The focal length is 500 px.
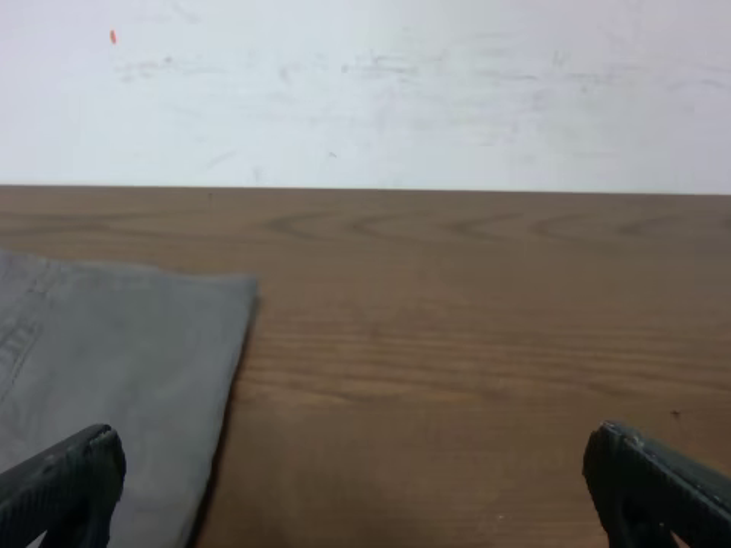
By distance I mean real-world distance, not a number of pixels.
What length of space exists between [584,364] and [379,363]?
15.1 centimetres

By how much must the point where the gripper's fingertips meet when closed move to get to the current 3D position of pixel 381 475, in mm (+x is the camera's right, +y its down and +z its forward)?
(11, 80, 182)

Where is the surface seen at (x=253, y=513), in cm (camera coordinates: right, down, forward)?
(-5.8, 12.4, 25.4)

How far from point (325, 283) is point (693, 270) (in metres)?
0.364

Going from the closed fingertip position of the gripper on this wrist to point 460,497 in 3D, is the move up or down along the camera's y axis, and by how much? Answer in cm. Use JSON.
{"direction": "down", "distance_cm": 8.7}

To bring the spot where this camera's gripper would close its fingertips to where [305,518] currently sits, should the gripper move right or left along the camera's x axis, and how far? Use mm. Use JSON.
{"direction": "left", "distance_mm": 29}

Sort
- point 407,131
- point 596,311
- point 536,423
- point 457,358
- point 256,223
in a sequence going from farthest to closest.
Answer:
point 407,131 > point 256,223 > point 596,311 > point 457,358 > point 536,423

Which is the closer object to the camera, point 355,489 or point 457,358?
point 355,489

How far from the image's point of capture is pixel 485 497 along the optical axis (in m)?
0.269

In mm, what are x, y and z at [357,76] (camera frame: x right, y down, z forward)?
(-9, -220, 551)

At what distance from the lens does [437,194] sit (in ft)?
2.019

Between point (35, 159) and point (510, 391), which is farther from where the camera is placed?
point (35, 159)

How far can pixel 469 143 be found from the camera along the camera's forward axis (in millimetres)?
600

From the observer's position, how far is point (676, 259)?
507mm

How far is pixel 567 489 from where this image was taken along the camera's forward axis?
10.85 inches

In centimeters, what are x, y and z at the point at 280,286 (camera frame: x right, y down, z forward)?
(-7.4, 1.1, 43.0)

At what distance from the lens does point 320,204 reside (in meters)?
0.573

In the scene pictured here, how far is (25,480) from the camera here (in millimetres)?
69

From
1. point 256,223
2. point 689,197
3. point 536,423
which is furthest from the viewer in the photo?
point 689,197

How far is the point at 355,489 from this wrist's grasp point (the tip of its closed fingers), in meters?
0.193

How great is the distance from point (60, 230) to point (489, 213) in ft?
1.516

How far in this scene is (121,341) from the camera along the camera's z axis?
31.2 centimetres

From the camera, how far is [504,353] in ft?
1.217

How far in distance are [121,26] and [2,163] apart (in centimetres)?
22.3

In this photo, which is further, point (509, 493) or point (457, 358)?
point (457, 358)

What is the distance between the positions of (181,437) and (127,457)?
2.8 centimetres

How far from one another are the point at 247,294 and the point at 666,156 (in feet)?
1.842
